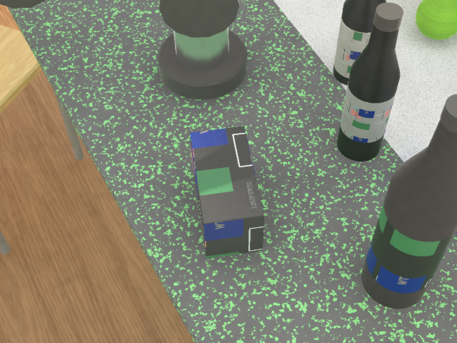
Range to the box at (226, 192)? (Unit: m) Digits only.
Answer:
0.748
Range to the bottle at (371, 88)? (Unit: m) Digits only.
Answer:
0.764
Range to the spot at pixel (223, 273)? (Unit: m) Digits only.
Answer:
0.773
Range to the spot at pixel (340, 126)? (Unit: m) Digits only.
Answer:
0.858
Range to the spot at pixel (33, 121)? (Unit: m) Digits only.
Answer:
2.150
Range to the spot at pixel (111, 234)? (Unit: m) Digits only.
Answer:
1.878
